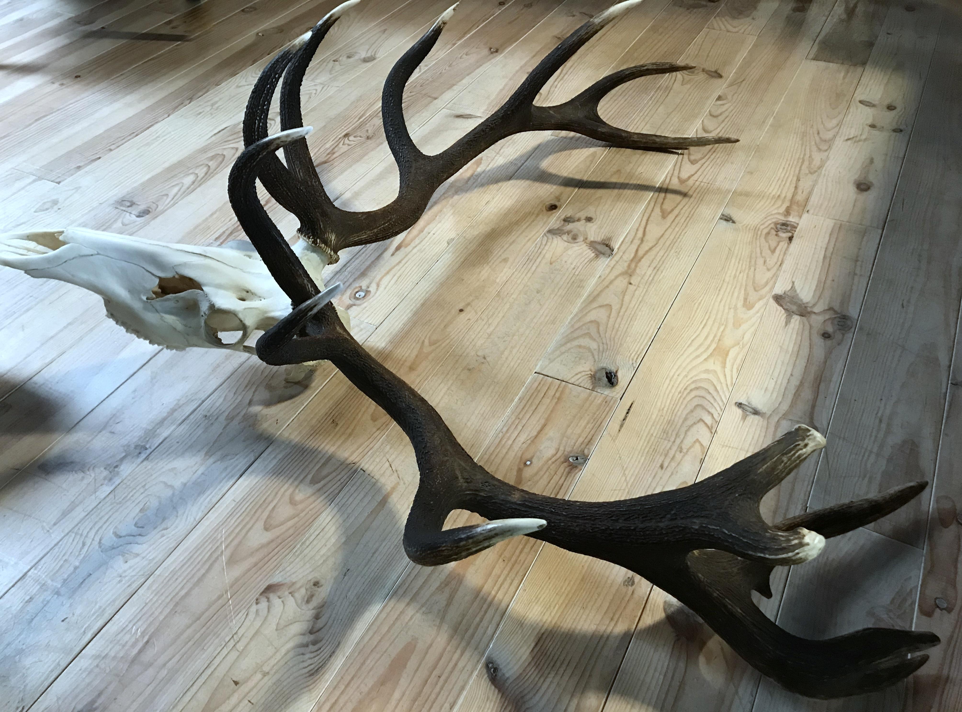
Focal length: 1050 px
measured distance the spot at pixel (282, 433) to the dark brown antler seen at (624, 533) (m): 0.52
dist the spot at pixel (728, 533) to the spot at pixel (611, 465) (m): 0.34
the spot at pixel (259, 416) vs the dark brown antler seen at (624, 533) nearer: dark brown antler seen at (624, 533)
